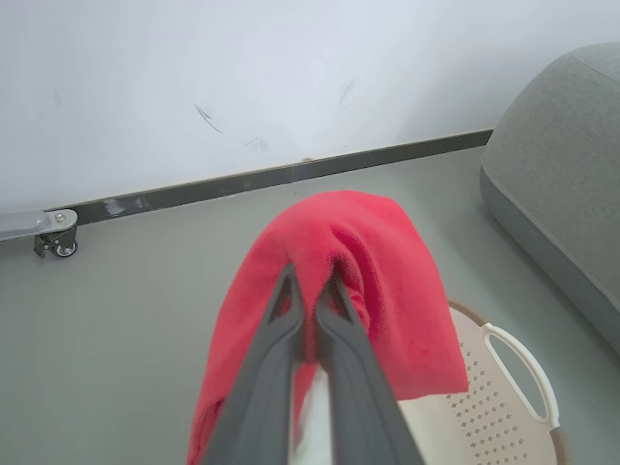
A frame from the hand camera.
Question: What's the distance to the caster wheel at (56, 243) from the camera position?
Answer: 55.2 centimeters.

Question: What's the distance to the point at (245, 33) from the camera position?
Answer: 49.2 centimeters.

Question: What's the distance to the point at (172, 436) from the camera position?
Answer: 41.5 centimeters.

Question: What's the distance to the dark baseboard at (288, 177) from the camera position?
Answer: 72.8 centimeters.

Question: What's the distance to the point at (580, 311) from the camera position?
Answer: 53.0 centimeters.

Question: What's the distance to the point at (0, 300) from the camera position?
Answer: 52.0 centimeters.

